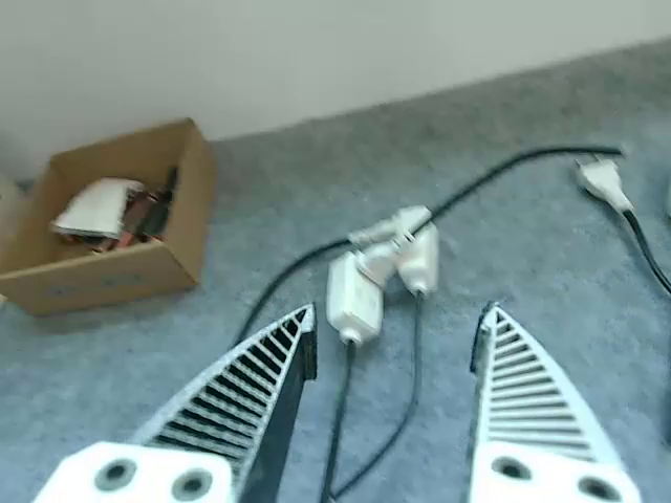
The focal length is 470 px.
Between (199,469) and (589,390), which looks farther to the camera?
(589,390)

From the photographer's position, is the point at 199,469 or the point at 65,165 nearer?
the point at 199,469

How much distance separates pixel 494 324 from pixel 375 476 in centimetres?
16.1

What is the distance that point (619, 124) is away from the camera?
0.348m

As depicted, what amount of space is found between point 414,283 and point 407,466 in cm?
10.2

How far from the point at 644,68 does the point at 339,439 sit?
0.369 metres

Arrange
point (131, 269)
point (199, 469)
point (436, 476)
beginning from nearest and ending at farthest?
point (199, 469) < point (436, 476) < point (131, 269)

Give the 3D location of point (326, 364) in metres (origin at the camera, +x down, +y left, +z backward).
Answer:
(0.068, 0.005, -0.289)

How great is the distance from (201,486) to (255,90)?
404 millimetres

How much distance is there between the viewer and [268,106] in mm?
443

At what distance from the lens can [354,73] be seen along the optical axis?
419 mm

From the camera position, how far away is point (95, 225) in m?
0.391

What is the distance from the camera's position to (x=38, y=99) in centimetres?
43.6

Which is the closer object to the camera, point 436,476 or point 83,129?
point 436,476

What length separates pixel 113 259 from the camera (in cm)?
32.7

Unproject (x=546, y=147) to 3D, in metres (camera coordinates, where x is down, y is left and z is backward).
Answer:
(-0.078, -0.157, -0.353)

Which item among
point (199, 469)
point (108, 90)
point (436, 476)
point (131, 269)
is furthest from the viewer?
point (108, 90)

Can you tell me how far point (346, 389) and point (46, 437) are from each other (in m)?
0.208

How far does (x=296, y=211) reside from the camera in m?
0.384

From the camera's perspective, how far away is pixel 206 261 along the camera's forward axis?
1.230 ft

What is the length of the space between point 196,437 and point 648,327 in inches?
9.98

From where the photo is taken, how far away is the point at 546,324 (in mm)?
268

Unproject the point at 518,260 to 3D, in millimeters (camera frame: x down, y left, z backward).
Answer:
(5, -116, -299)
